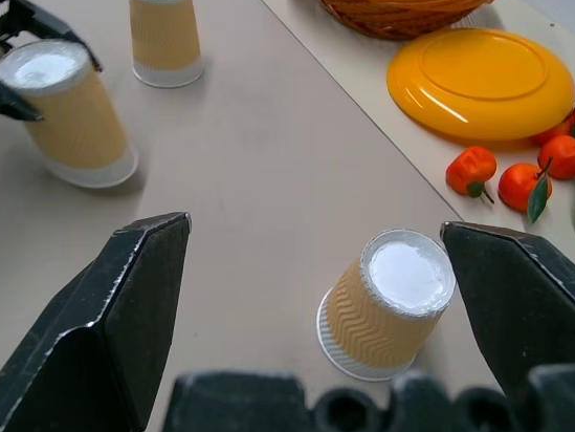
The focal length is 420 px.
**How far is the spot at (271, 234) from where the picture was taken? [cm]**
Looks like 32.7 cm.

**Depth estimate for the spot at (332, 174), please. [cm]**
37.3 cm.

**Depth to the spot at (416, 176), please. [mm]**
It's about 382 mm away.

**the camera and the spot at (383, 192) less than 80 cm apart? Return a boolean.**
true

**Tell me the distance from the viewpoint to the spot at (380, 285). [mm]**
The spot at (380, 285) sits about 219 mm away.

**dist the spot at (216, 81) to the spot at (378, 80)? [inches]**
About 7.2 in.

